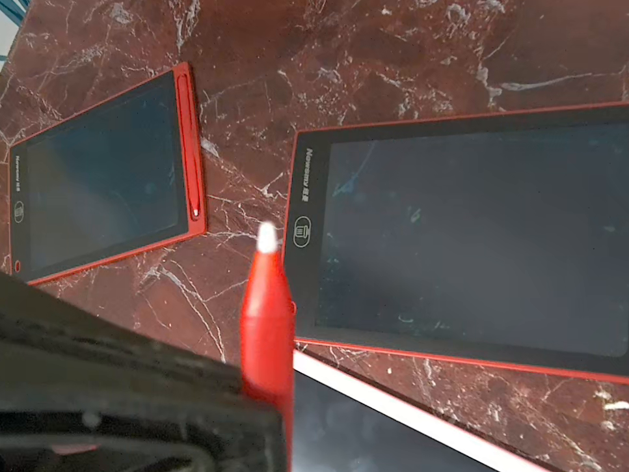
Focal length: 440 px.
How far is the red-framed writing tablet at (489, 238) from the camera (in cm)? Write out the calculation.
Real size ~ 14.3 cm
Edges: (489, 114), (489, 365)
Size in the image = 365 - 114 = 251 px
Distance = focal length * real size / size in the image = 440 * 14.3 / 251 = 25.1 cm
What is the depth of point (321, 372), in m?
0.294
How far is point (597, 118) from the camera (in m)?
0.247
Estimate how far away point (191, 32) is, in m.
0.380
